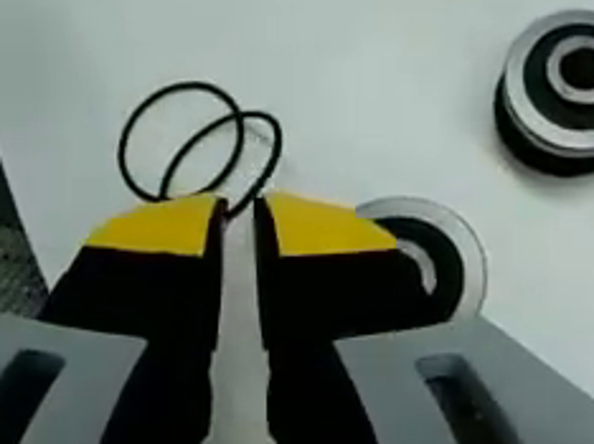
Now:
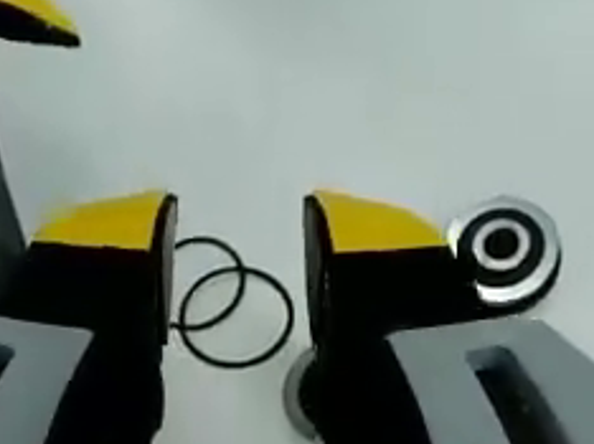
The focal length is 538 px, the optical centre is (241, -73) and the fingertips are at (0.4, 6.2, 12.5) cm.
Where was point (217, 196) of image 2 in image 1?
[214, 43]
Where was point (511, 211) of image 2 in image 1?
out of view
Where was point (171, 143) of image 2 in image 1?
out of view
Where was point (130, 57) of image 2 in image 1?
out of view
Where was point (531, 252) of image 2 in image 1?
out of view
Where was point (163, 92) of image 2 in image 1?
out of view
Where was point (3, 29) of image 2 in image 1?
out of view
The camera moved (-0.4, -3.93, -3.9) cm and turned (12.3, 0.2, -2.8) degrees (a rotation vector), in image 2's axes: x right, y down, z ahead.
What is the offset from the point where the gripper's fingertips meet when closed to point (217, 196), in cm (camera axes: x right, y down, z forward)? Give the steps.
Match in image 1: (214, 43)
Lens distortion: too large to triangulate
Depth ≈ 22.0 cm
Right of the camera ≈ -1.1 cm
Down from the camera ≈ 12.1 cm
From the fingertips = (right, down, depth) − fingertips = (-1.1, 12.1, 22.0) − (0.4, 6.2, 12.5) = (-1.5, 5.9, 9.5) cm
Between the fingers? no
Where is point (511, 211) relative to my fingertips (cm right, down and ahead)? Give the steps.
Match in image 1: out of view, so can't triangulate
Depth ≈ 15.1 cm
Right of the camera ≈ 9.4 cm
Down from the camera ≈ 9.9 cm
From the fingertips = (right, down, depth) − fingertips = (9.4, 9.9, 15.1) − (0.4, 6.2, 12.5) = (9.0, 3.7, 2.6) cm
Between the fingers? no
